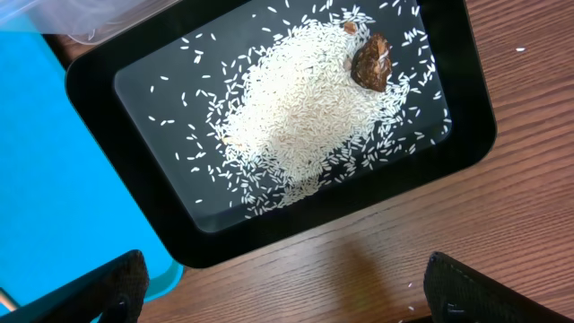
gripper tip distance to the small brown food scrap near (371, 59)	161 mm
required lateral move for the black tray near (200, 248)	left
end effector to the black tray near (200, 248) axial	136 mm
